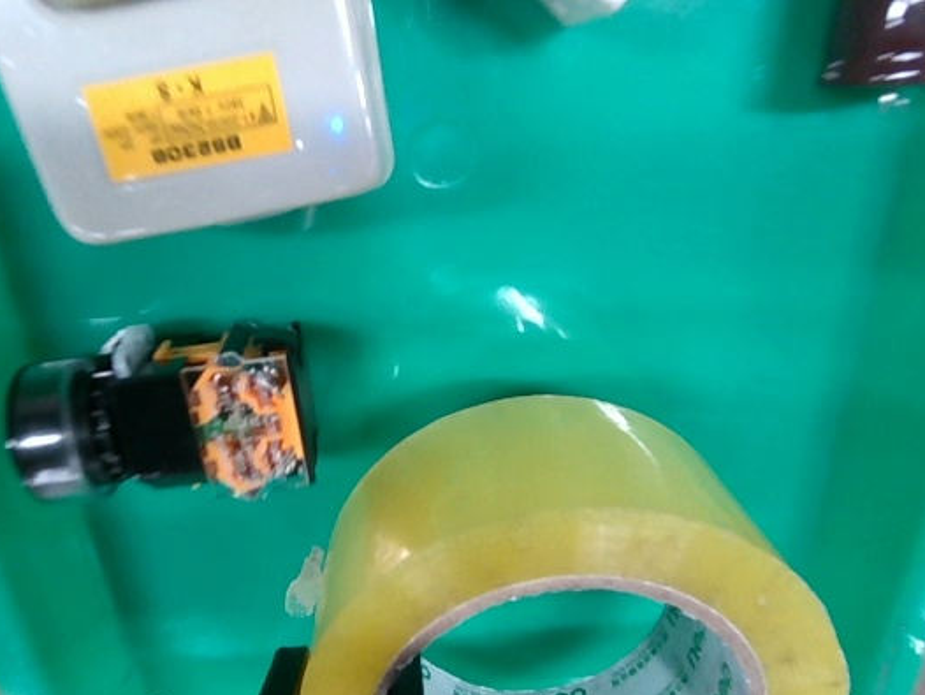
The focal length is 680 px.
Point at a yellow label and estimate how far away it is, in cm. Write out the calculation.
Location: (203, 115)
Opposite edges: (97, 135), (284, 101)
Size in the image = sqrt((284 - 97)^2 + (135 - 101)^2) = 190 px
Actual size ≈ 3.0 cm
Depth = focal length * actual size / size in the image = 680 * 3.0 / 190 = 10.7 cm
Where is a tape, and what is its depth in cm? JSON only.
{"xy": [538, 493], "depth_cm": 12.0}
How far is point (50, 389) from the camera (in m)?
0.150
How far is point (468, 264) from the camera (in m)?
0.167
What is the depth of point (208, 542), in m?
0.203
